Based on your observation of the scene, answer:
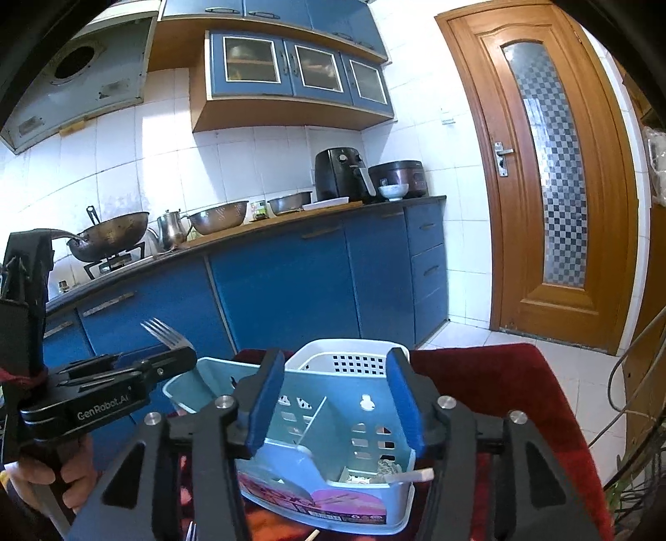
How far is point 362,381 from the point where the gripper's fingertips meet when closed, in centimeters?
4.1

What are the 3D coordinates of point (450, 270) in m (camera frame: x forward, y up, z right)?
(1.432, 0.112, 0.705)

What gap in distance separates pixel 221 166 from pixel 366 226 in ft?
2.395

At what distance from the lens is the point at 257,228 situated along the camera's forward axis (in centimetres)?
64.1

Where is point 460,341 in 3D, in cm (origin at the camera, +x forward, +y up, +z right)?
(131.2, -29.8, 71.9)

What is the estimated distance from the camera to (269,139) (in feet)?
3.721

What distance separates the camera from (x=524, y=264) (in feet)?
3.461

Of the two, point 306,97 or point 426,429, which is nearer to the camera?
point 426,429

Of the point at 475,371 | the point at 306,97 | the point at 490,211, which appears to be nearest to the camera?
the point at 475,371

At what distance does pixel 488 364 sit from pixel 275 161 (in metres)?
1.275

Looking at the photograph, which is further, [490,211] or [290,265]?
[490,211]

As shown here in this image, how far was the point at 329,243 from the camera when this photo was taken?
0.836 metres

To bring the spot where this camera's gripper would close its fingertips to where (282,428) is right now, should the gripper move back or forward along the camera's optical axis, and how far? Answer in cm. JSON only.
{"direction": "forward", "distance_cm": 7.8}

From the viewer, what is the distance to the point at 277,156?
118.2 centimetres

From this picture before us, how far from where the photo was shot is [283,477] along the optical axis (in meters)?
0.126

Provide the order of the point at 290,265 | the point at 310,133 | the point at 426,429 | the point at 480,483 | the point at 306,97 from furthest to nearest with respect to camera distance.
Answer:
1. the point at 310,133
2. the point at 306,97
3. the point at 290,265
4. the point at 480,483
5. the point at 426,429

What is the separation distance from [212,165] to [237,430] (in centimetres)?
122.0

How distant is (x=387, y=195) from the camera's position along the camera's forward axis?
1108 millimetres

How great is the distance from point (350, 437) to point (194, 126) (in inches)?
48.52

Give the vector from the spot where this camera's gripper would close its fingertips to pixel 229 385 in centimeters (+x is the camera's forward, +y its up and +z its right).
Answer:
(8.2, -5.3, -9.7)

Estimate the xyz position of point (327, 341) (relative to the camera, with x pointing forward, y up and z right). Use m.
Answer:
(0.320, -0.066, -0.008)

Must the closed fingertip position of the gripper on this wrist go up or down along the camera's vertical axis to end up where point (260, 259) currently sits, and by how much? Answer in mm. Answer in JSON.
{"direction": "up", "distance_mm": 119}

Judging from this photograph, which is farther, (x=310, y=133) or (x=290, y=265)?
(x=310, y=133)

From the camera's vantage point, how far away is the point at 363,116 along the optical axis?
1230 millimetres

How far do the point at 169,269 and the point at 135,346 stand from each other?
0.216 m

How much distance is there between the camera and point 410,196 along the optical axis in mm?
1193
